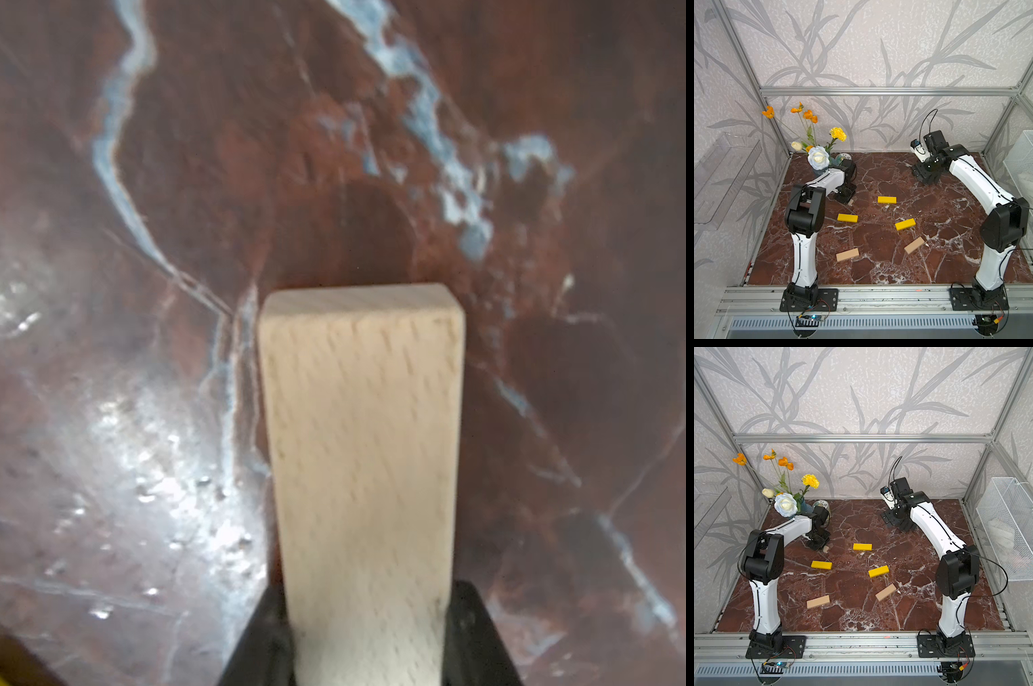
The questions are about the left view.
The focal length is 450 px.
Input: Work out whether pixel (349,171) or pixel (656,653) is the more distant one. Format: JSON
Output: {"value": "pixel (656,653)"}
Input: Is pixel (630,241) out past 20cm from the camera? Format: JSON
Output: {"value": false}
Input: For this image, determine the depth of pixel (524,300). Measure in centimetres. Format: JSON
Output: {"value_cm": 7.7}
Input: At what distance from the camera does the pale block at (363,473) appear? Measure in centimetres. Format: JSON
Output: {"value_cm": 7.0}
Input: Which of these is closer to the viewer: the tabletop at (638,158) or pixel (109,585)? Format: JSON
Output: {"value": "tabletop at (638,158)"}
